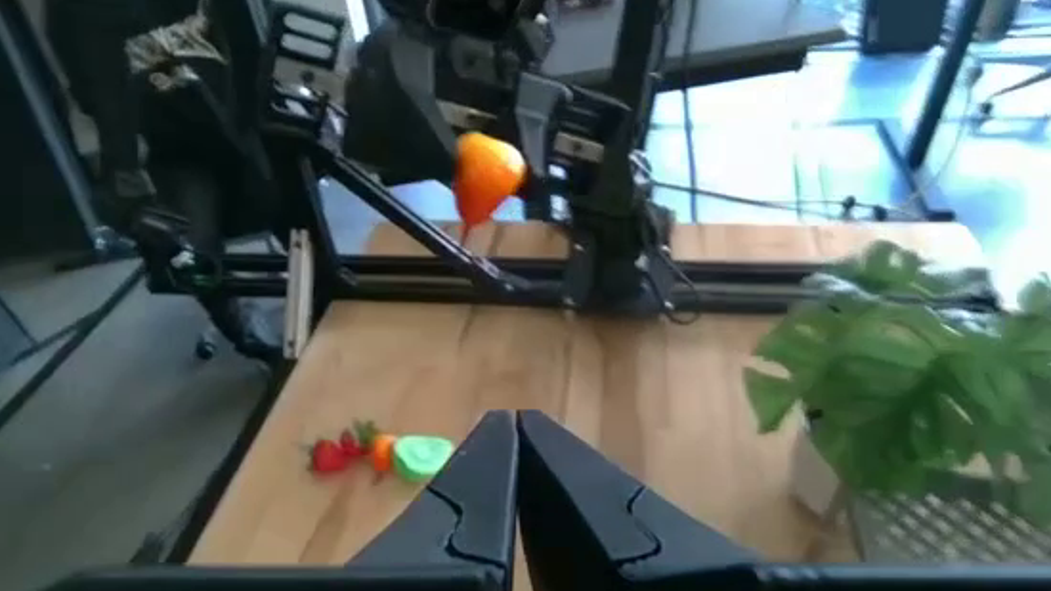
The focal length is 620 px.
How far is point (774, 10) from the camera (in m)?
0.982
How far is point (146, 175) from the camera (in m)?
0.784
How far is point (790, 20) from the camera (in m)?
0.944
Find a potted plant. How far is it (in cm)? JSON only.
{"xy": [920, 379], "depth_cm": 34.3}
